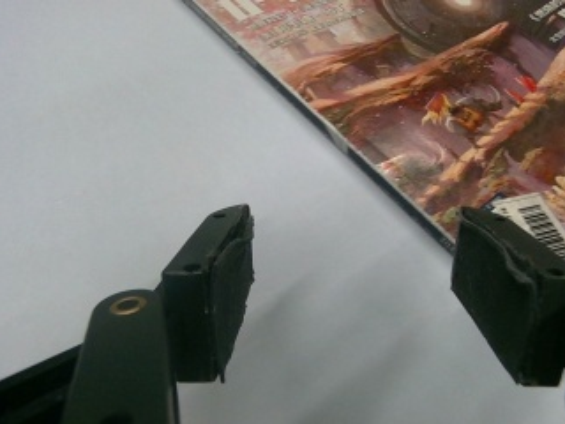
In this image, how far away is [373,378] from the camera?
0.106 m

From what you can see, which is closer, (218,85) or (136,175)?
(136,175)

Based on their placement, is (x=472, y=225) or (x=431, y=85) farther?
(x=431, y=85)

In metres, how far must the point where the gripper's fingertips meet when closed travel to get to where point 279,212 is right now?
0.033

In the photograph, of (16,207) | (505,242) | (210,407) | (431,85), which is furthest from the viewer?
(431,85)

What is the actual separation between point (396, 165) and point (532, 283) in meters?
0.081

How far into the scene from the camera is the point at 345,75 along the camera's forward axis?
169 mm

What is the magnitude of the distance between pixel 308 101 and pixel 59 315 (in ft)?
0.383

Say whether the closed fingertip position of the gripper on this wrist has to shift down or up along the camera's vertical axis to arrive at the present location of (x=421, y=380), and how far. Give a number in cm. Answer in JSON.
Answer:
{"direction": "down", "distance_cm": 4.0}

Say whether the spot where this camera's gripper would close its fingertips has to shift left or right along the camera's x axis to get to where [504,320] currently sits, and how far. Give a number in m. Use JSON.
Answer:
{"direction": "right", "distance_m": 0.025}

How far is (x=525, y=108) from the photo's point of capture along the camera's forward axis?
0.155 metres

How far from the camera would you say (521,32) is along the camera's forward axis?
0.606 feet

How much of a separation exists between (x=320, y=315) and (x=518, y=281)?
61mm

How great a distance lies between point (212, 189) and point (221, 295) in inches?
2.90

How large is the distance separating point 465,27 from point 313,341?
174mm

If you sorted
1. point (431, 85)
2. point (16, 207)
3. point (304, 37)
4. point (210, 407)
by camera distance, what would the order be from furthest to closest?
point (304, 37), point (431, 85), point (16, 207), point (210, 407)

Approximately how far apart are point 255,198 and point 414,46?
111 mm

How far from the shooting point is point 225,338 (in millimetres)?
77

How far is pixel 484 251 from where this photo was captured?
80 mm

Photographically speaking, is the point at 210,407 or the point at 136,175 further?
the point at 136,175

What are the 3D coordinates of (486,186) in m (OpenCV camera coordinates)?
(0.074, -0.009, 0.133)

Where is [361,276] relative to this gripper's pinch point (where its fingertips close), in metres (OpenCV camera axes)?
(0.006, 0.013, 0.011)

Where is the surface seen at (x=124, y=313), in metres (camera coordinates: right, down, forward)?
(-0.026, 0.017, 0.065)

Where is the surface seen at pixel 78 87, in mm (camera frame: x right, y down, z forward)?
(-89, -55, 176)

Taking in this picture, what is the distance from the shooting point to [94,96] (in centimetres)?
17.3

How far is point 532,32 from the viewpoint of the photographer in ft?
0.606

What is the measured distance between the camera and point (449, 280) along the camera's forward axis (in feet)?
0.397
